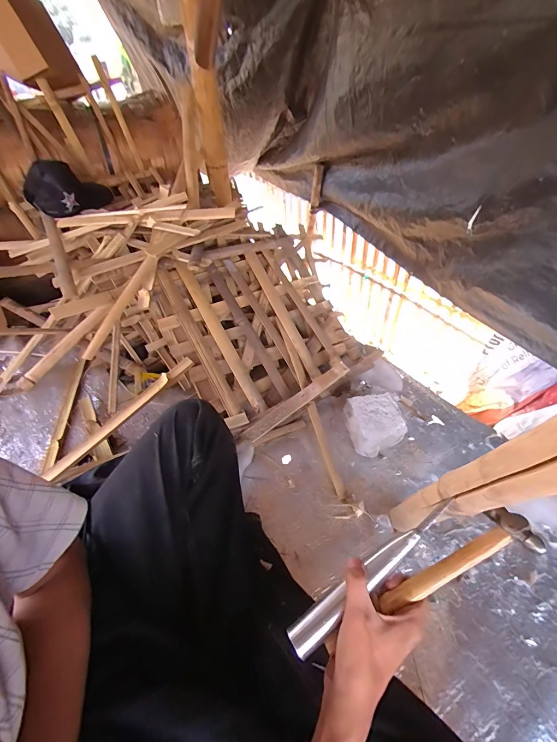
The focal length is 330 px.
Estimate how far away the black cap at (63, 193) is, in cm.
97.6
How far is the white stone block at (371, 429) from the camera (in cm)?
78.5
